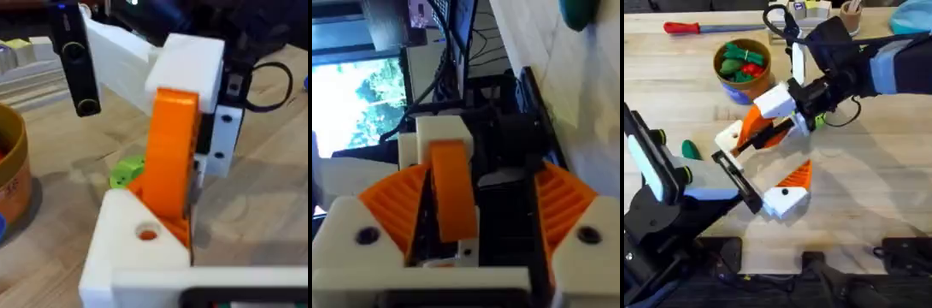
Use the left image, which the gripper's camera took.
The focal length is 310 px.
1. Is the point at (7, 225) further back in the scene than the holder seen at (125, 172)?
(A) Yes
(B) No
B
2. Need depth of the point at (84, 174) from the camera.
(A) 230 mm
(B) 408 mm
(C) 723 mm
B
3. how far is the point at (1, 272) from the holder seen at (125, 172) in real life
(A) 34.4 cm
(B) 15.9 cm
B
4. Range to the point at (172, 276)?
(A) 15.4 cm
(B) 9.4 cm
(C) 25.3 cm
B
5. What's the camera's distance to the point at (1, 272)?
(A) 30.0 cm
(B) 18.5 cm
A
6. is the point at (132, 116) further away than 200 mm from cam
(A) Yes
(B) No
A
